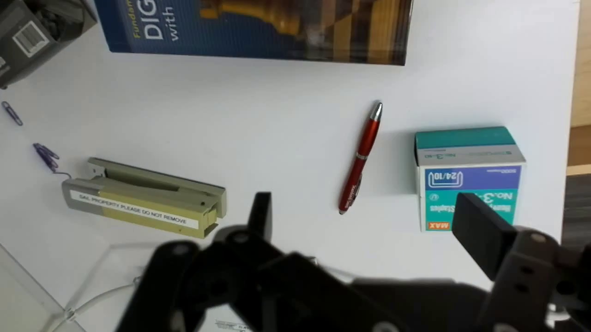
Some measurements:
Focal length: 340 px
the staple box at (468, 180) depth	0.264 meters
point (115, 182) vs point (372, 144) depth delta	0.073 meters
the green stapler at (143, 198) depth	0.370 meters
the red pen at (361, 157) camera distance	0.332 meters
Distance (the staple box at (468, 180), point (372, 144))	0.091 meters
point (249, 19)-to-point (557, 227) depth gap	0.083 meters
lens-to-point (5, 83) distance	0.346 meters
